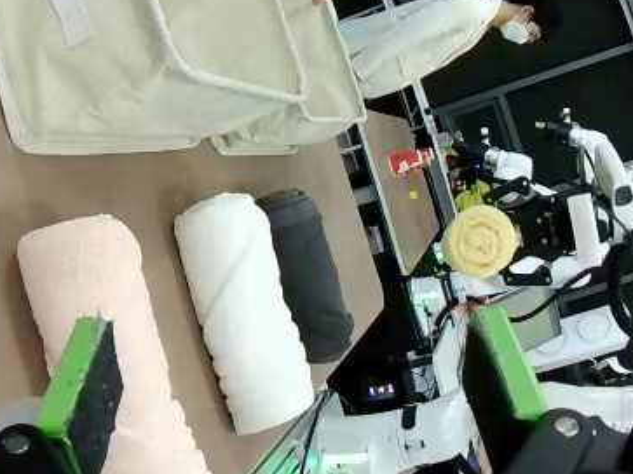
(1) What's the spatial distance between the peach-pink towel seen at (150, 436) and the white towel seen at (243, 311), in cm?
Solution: 19.7 cm.
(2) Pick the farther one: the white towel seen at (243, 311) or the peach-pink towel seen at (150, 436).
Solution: The white towel.
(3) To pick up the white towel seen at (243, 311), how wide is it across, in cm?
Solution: 7.7 cm.
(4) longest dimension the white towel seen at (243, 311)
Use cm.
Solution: 20.9 cm.
